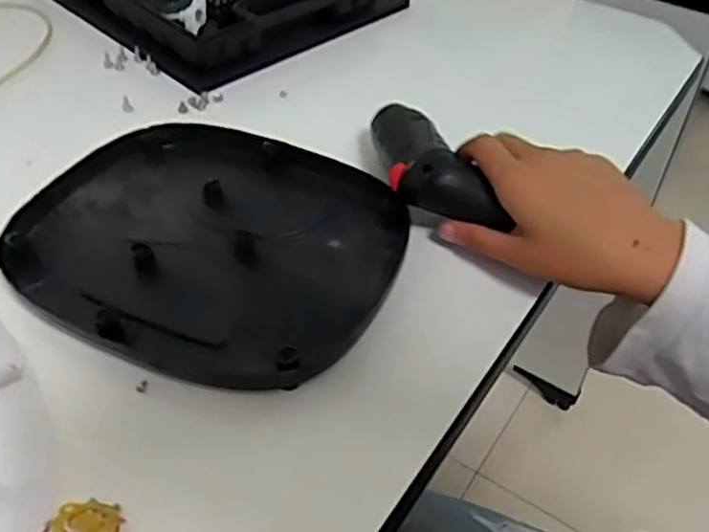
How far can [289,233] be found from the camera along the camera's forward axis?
1.458ft

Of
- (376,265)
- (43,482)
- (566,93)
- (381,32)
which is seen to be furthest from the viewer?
(566,93)

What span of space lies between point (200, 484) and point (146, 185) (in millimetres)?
213

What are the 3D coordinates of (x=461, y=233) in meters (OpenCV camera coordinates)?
(0.065, -0.019, 0.423)

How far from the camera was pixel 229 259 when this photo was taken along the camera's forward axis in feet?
1.395

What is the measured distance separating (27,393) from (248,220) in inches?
6.62

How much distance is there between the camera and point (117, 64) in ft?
1.944

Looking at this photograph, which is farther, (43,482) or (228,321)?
(228,321)

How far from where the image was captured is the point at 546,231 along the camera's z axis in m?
0.378

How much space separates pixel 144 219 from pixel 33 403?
5.70 inches

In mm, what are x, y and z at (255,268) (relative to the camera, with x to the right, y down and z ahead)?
(-59, 1, 423)

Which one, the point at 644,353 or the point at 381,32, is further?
the point at 381,32

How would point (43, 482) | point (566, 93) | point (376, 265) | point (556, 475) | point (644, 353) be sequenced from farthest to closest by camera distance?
1. point (556, 475)
2. point (566, 93)
3. point (376, 265)
4. point (644, 353)
5. point (43, 482)

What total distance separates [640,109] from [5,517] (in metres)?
0.775

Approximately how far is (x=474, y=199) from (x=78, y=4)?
45.2cm

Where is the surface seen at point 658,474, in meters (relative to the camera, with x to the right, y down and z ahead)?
(0.472, 0.323, 1.080)

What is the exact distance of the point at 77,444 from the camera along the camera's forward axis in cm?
33.7

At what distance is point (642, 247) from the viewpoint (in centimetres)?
36.0

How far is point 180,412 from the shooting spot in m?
0.360

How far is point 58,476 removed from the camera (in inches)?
12.81

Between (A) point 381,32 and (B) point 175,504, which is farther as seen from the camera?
(A) point 381,32

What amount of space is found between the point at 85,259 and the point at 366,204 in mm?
175

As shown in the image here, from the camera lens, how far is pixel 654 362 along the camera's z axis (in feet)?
1.255
